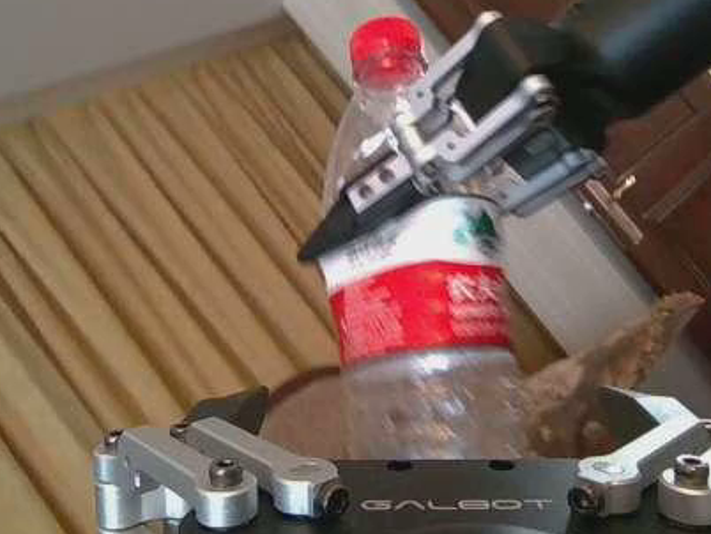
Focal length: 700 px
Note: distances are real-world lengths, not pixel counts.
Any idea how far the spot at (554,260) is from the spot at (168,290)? ~131.3 cm.
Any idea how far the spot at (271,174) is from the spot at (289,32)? ~76.2 cm.
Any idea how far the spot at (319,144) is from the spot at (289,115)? ~19.4 cm.
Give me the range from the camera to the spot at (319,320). ~256.0 cm.
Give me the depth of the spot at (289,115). ~300.3 cm.
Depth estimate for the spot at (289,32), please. ~314.5 cm.
